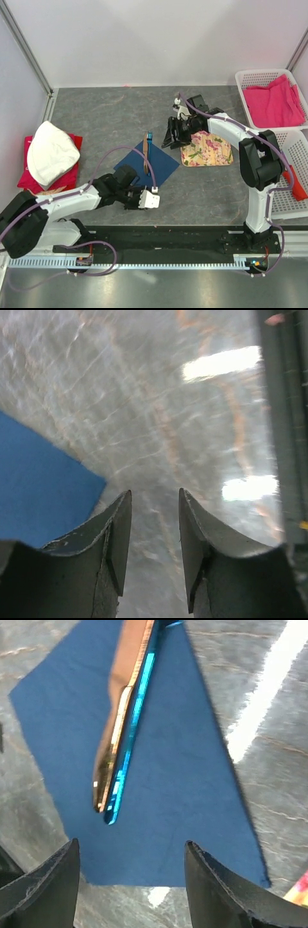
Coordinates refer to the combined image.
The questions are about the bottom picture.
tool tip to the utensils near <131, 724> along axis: 106 millimetres
